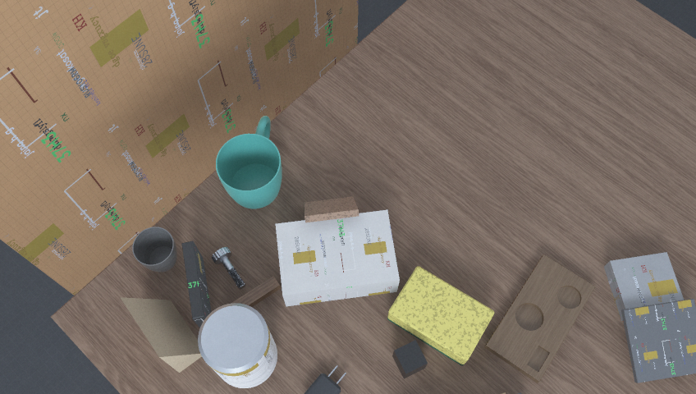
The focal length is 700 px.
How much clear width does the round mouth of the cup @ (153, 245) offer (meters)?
0.05
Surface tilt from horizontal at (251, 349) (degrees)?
0
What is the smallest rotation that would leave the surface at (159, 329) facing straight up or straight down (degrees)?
68
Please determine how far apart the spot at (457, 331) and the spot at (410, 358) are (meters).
0.06
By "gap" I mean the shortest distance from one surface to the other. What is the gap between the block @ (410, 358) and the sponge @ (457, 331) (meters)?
0.01
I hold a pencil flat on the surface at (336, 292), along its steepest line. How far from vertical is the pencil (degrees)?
0
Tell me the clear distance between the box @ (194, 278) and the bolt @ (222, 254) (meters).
0.01
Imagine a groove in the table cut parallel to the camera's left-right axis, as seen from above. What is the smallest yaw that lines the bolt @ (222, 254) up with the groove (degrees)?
55
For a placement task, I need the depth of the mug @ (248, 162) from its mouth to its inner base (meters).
0.07
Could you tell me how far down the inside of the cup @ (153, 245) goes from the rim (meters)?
0.05
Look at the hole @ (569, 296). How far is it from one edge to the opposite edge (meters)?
0.03
